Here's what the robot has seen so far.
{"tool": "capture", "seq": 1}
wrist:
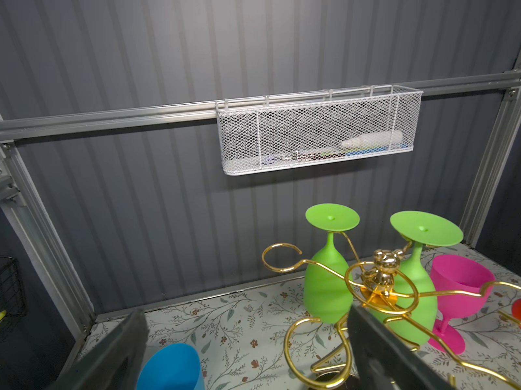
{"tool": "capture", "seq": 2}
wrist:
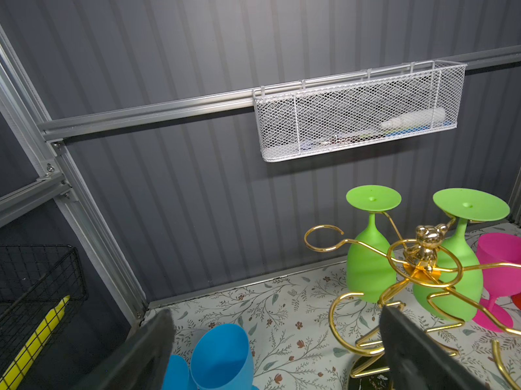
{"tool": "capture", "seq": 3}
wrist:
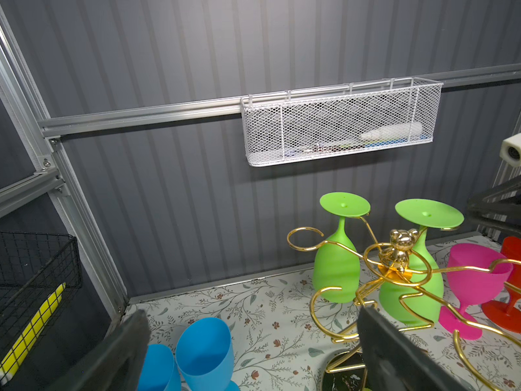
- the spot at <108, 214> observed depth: 0.551 m
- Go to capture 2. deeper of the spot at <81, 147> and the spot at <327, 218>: the spot at <327, 218>
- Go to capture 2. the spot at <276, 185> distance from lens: 0.566 m
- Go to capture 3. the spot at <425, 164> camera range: 0.644 m
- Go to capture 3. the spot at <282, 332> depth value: 0.504 m
